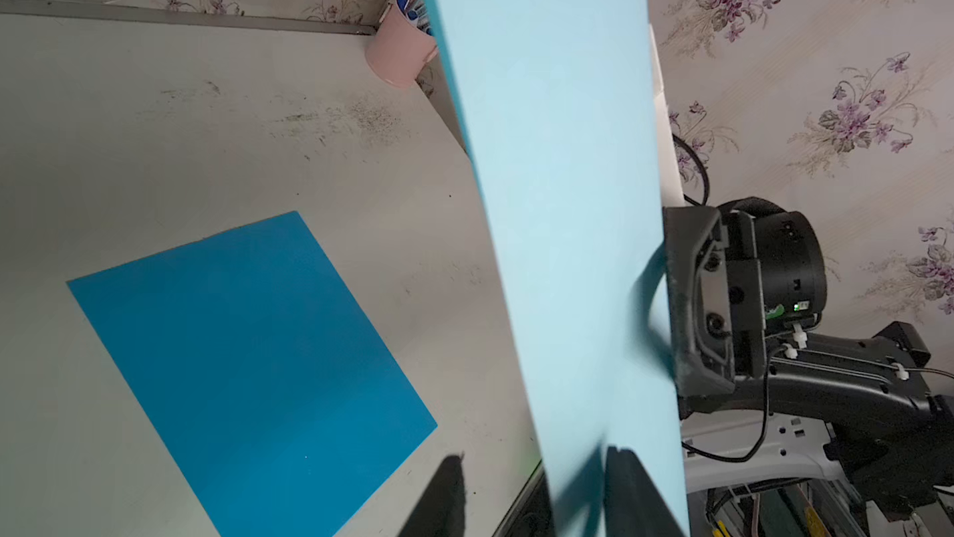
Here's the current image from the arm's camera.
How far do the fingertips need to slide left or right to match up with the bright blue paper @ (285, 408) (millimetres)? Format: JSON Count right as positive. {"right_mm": -249}
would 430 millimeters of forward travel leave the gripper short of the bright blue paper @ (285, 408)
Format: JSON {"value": false}
